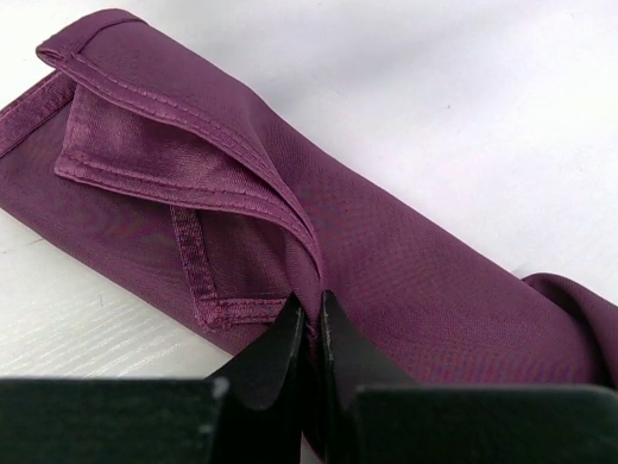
- Depth to point x=350, y=372, please. Use cm. Roughly is fine. Number only.
= 9
- Estimate depth: point x=407, y=30. Use cm. Roughly is fine. Number only.
= 24
- Quick check: how far is point x=208, y=151 from point x=350, y=372 (cm)? Roughly is fine. Number only.
= 9
- So which is further, point x=133, y=280 or point x=243, y=358?
= point x=133, y=280
- Please report the distance between the lens and point x=208, y=151. Use cm. Roughly is fine. Number only.
= 15
- What's the straight distance from point x=219, y=140 over to point x=133, y=280 (cm)? Roughly is fine. Number only.
= 5
- For this image, determine the depth of point x=514, y=246. Use cm. Roughly is fine. Number only.
= 20
- Distance of point x=219, y=140 from camera < 30cm? Answer yes or no.
= Yes.
